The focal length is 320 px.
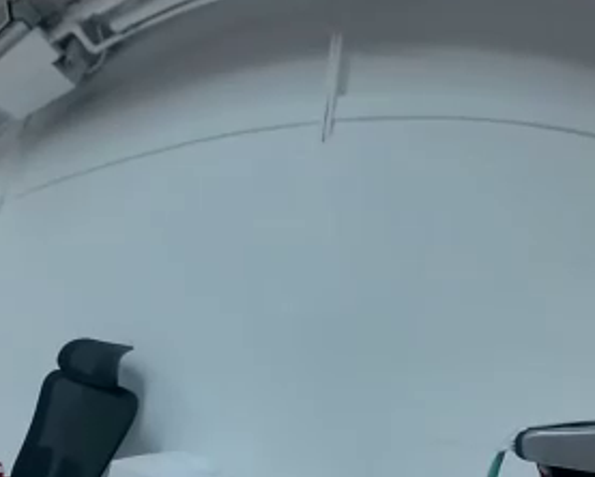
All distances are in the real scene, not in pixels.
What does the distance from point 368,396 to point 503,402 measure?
1.225 ft

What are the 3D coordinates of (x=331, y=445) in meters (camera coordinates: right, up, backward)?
(0.112, -0.567, -0.783)

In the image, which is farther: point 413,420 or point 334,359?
point 334,359

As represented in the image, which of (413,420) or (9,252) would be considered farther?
(9,252)

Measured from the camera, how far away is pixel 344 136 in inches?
51.72

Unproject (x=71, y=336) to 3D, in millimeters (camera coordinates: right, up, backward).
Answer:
(-1071, -402, -1278)

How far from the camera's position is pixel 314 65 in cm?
160.5

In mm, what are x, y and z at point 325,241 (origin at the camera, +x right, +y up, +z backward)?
(92, -9, -1108)

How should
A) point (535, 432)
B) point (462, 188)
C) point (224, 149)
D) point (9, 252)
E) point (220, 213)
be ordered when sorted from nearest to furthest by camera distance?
1. point (535, 432)
2. point (462, 188)
3. point (220, 213)
4. point (224, 149)
5. point (9, 252)

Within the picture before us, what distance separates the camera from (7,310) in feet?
5.20

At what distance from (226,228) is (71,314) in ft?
2.98

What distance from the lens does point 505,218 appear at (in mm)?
985

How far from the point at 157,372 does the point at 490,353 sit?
1.10 metres

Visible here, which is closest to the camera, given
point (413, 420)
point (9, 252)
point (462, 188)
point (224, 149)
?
point (413, 420)

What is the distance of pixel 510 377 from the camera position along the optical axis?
0.76 m

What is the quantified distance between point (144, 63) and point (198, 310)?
2099 millimetres

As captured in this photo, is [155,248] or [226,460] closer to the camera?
[226,460]

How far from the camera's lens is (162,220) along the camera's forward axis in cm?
140.7

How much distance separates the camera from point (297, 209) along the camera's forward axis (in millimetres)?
1205

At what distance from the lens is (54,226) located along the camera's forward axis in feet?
5.72

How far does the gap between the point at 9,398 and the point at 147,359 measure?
112.3 centimetres

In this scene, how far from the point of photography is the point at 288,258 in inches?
43.90

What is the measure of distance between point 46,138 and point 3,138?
1.42m
